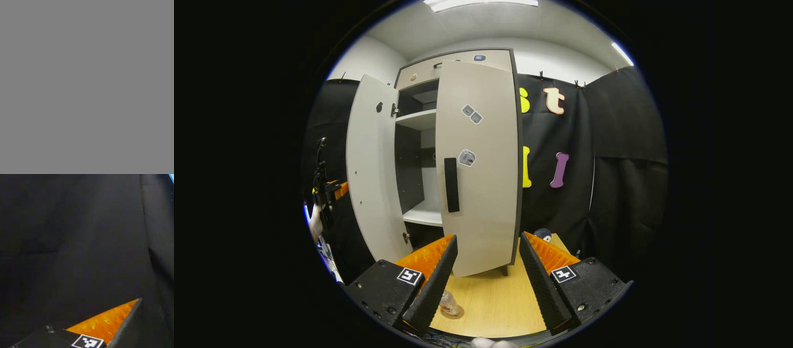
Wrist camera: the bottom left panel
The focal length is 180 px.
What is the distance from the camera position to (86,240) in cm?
69.5

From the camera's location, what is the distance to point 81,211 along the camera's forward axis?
26.62 inches

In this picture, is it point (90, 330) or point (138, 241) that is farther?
point (138, 241)

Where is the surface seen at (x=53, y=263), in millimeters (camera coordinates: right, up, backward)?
(-125, -15, -634)

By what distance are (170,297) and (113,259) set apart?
1.426 ft

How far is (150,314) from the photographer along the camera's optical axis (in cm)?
86.9

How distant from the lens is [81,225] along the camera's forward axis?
2.234ft

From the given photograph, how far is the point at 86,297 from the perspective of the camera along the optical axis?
69.7 centimetres

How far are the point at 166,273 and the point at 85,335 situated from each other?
0.879 meters

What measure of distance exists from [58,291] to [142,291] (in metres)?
0.439

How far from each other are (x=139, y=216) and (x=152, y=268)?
12.63 inches

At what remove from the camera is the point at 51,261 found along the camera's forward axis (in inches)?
24.83

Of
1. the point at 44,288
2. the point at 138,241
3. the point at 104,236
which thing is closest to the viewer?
the point at 44,288

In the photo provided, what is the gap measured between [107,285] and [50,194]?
1.478 ft

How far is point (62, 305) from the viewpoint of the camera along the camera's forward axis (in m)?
0.652

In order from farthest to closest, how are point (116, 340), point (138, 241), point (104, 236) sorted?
point (138, 241), point (104, 236), point (116, 340)

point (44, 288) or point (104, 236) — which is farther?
point (104, 236)

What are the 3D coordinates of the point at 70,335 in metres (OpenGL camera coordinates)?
(-0.018, -0.052, -0.105)

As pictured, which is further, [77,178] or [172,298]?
[172,298]

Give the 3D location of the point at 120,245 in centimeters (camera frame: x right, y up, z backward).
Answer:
(14.9, 8.0, -77.9)

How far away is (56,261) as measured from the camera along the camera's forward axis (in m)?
0.639

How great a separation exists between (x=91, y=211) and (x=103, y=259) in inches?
8.67

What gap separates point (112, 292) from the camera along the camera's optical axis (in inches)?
29.91
